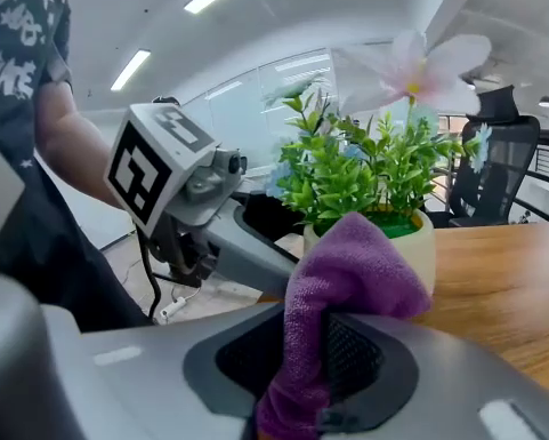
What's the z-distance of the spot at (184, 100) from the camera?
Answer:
120.2 inches.
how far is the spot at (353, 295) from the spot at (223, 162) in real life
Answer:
About 5.8 inches.
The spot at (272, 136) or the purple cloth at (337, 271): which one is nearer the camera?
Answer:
That's the purple cloth at (337, 271).
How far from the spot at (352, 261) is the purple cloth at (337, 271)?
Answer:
Best guess: 0.4 inches.
